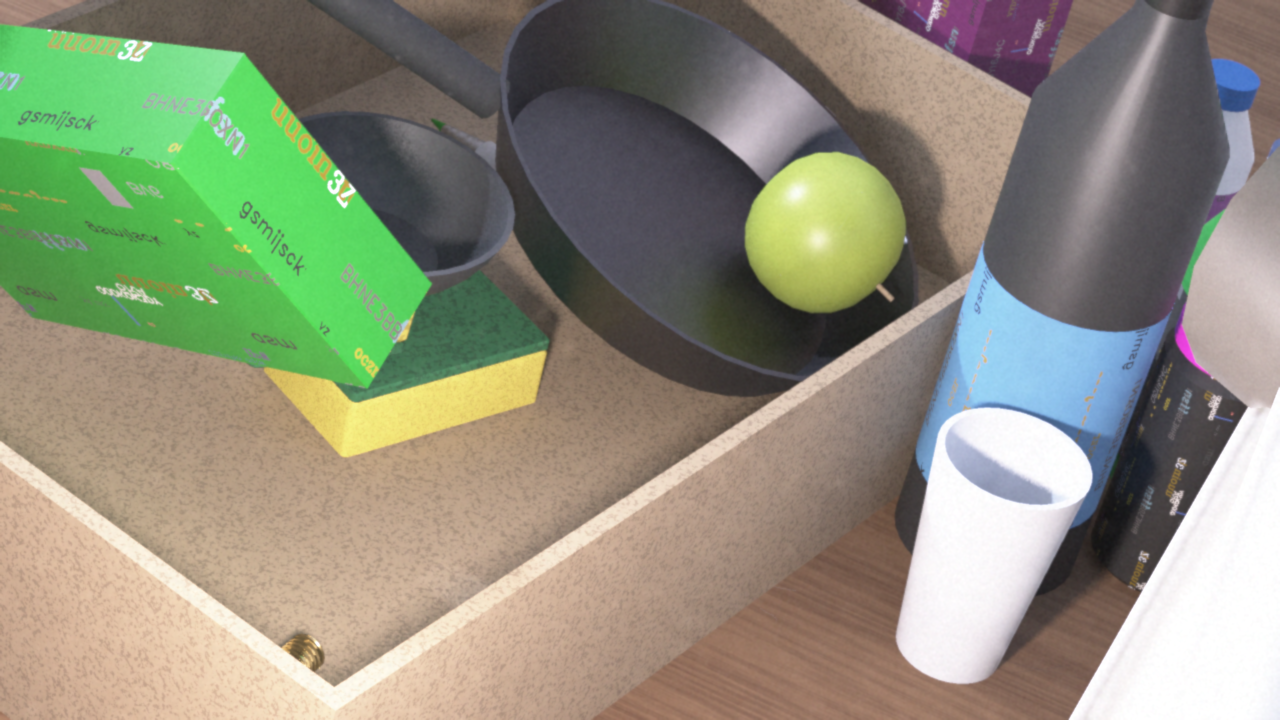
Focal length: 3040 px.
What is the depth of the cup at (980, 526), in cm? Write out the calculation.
True span: about 12.3 cm
Endpoints: (912, 664), (1035, 418)
Span in pixels = sqrt((1035 - 912)^2 + (664 - 418)^2) = 275 px
Depth = focal length * true span / span in pixels = 3040 * 12.3 / 275 = 136.0 cm
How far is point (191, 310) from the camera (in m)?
1.245
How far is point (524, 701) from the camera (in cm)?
121.3
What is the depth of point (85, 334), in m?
1.414
